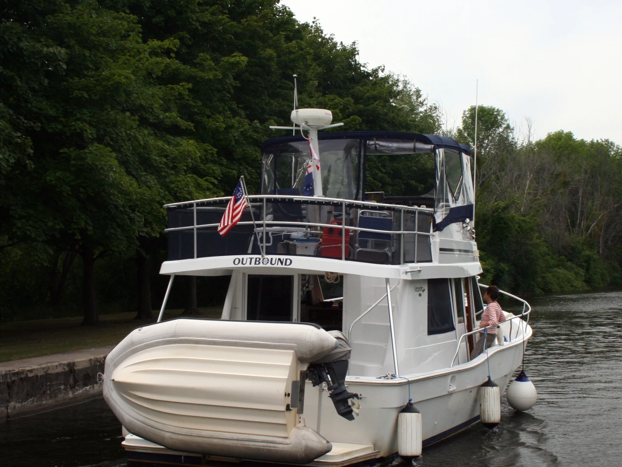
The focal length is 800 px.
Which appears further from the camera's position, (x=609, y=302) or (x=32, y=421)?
(x=609, y=302)

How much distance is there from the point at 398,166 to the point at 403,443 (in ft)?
70.9

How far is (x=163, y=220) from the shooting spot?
20925 mm

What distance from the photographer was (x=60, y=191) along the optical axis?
1806cm

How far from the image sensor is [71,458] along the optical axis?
36.2 ft

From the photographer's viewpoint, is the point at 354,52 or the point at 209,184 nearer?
the point at 209,184

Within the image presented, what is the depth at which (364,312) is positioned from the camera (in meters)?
10.1

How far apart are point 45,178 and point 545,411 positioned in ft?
37.4

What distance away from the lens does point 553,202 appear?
2631 inches

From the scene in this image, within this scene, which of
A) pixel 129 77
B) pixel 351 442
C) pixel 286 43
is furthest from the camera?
pixel 286 43

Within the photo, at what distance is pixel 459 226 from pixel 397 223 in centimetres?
298

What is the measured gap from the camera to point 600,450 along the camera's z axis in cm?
1159

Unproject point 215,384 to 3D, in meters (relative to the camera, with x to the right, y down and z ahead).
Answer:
(-0.99, 1.56, 8.33)

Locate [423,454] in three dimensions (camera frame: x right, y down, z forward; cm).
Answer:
(151, 297, 1075)

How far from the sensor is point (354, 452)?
9184 mm

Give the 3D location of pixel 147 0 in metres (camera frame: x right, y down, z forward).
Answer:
(-4.95, -7.06, 24.58)

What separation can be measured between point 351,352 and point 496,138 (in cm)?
5677

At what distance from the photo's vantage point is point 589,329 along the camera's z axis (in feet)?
93.3

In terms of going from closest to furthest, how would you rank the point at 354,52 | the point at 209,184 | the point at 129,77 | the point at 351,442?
the point at 351,442 → the point at 129,77 → the point at 209,184 → the point at 354,52

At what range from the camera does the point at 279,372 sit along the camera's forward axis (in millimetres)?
8255

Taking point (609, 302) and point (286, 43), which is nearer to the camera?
point (286, 43)

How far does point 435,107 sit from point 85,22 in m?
42.9

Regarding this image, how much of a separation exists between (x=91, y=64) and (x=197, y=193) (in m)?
4.55
